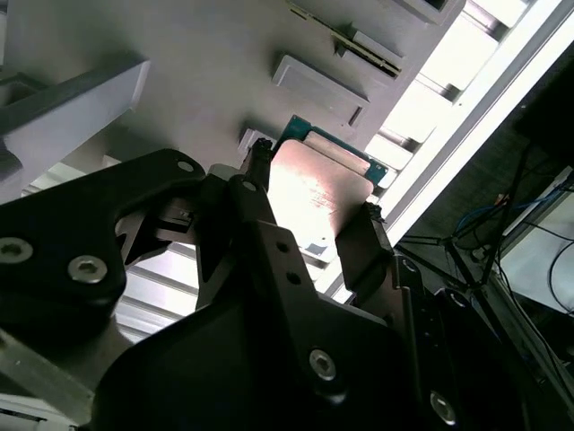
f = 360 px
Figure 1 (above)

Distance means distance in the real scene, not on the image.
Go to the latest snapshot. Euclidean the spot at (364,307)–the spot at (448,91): 6.7 in
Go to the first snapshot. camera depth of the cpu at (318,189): 5.8 in
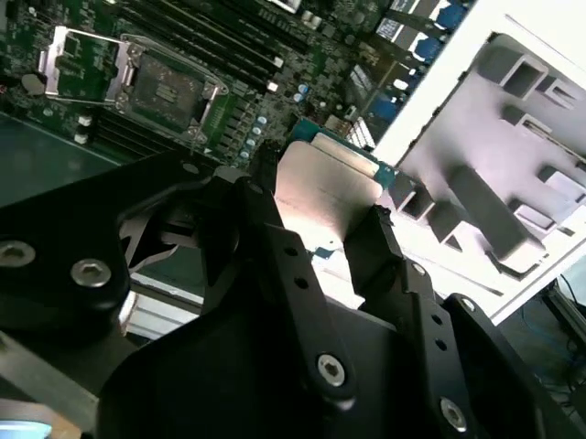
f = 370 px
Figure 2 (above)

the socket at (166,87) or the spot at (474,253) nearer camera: the socket at (166,87)
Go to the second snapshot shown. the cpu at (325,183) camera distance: 5.6 in
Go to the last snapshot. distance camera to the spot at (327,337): 2.6 in
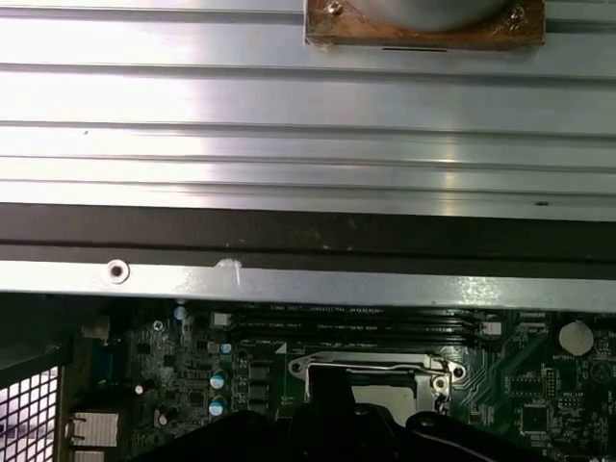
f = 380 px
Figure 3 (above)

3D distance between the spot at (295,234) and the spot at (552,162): 10.0 in
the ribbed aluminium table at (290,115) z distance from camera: 10.1 in
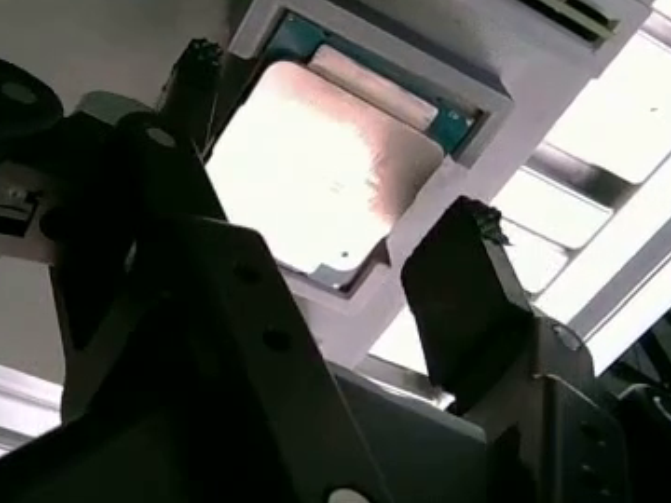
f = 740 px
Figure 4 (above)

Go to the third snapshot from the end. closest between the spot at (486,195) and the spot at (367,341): the spot at (367,341)
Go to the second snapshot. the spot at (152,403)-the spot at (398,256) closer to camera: the spot at (152,403)
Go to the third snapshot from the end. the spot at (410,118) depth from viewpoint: 8.0 in
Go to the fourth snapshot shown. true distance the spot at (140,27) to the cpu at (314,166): 1.8 in
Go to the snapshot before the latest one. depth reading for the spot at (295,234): 3.0 in
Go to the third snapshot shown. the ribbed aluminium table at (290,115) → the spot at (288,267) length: 7.8 in
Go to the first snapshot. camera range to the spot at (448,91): 8.7 in
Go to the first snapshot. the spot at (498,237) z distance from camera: 40.6 in
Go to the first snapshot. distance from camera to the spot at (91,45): 7.9 in
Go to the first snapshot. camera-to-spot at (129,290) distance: 12.5 in
